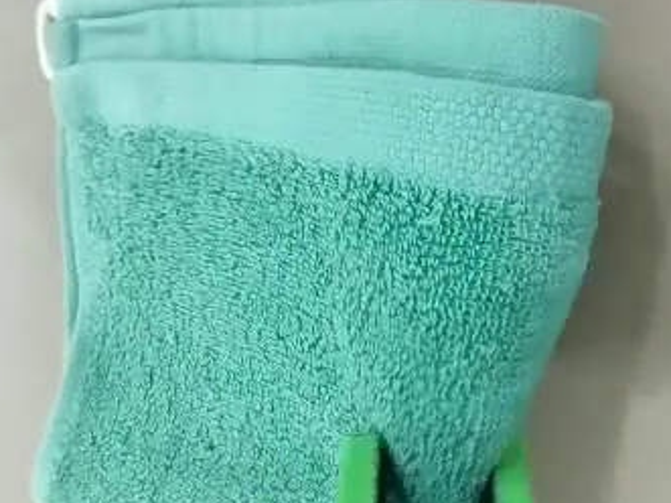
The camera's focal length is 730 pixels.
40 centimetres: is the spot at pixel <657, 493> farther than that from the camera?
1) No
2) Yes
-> 1) No
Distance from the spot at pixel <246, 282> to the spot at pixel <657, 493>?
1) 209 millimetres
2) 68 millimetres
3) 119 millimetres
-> 3) 119 millimetres
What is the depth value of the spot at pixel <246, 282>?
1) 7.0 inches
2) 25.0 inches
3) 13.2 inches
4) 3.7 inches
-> 1) 7.0 inches
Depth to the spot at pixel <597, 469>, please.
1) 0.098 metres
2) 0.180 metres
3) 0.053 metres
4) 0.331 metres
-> 2) 0.180 metres
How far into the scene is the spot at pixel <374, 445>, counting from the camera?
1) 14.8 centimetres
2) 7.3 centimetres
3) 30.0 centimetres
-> 1) 14.8 centimetres
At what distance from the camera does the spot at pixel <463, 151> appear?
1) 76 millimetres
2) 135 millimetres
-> 2) 135 millimetres
